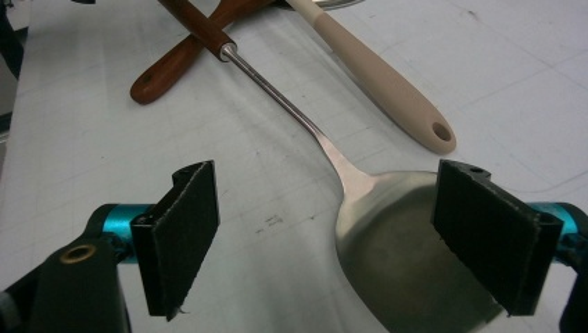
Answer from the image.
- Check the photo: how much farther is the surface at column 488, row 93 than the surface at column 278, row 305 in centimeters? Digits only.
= 5.4
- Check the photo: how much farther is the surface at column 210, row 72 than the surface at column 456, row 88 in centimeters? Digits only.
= 4.3
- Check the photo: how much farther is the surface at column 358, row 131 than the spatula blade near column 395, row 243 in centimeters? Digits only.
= 4.8
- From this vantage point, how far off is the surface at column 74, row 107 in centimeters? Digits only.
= 24.2
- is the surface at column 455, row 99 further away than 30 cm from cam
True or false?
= False
